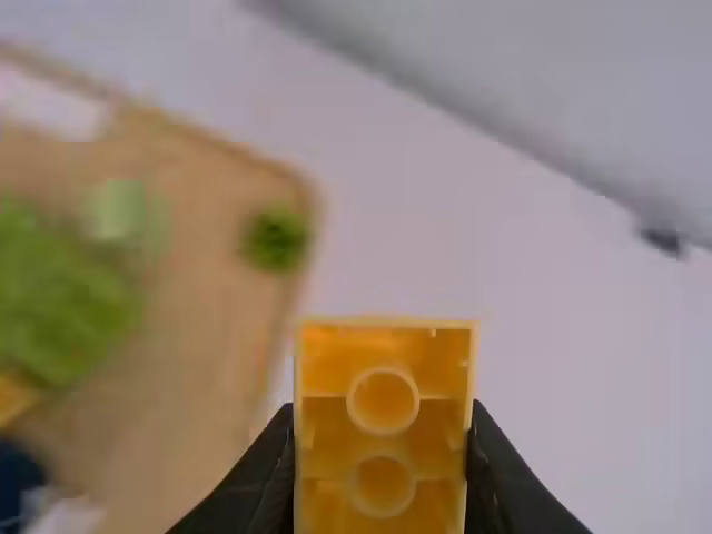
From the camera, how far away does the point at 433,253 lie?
1.045 feet

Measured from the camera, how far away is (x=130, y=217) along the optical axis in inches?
9.52

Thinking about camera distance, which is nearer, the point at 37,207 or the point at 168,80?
the point at 37,207

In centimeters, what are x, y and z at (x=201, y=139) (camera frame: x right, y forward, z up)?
(-10.2, 26.8, 8.2)

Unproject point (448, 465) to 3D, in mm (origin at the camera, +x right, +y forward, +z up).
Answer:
(15, 77, -35)

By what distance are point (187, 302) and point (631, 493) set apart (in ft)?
1.158

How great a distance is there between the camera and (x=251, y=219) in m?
0.268

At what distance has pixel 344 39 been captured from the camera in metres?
0.338

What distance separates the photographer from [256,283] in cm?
25.9

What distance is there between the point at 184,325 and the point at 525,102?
338mm

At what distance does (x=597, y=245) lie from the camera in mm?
387

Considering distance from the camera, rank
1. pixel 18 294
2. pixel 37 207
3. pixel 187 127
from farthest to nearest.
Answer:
pixel 187 127, pixel 37 207, pixel 18 294

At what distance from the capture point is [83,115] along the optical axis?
246 millimetres

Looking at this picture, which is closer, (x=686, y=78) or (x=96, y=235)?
(x=96, y=235)

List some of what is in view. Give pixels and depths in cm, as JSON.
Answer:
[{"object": "small green block", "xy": [275, 239], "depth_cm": 27.1}, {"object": "big green block", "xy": [57, 300], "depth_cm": 19.9}, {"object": "orange block", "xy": [382, 435], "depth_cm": 7.6}]

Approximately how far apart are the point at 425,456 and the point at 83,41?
0.304 metres

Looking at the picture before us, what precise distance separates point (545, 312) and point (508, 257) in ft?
0.172

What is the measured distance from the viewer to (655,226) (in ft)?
1.401
